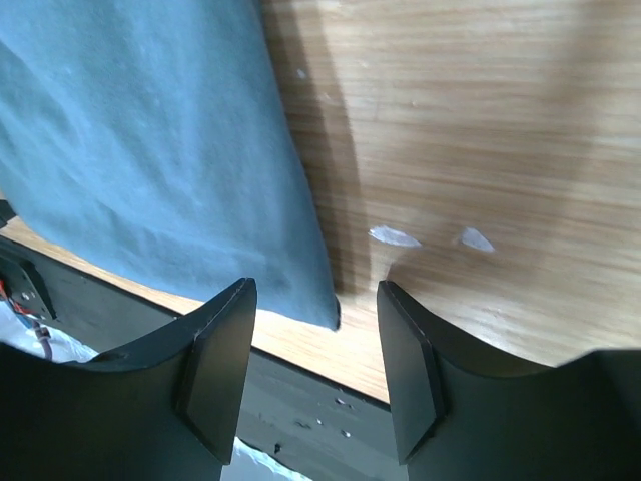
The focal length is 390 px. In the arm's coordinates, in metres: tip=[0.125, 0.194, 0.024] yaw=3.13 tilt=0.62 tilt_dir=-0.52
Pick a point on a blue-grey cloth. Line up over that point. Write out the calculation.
Blue-grey cloth: at (150, 160)
Spot straight below the gripper: (318, 283)
Error right in the picture ≈ -0.072 m
Error up in the picture ≈ 0.037 m
Picture right, in the arm's axes = (cos(yaw), sin(yaw)) = (cos(3.13), sin(3.13)) = (-1.000, 0.012)
Picture up, in the arm's axes = (-sin(yaw), cos(yaw)) = (-0.012, -1.000)
Move = error right · picture right + error up · picture up = -0.072 · (-1.000, 0.012) + 0.037 · (-0.012, -1.000) = (0.072, -0.038) m
Goal = tip + move = (0.125, 0.194) + (0.072, -0.038) = (0.197, 0.156) m
Distance to move = √(0.072² + (-0.038)²) = 0.081 m
Lined up before the move (within 0.02 m)? 0.081 ≥ 0.02, so no
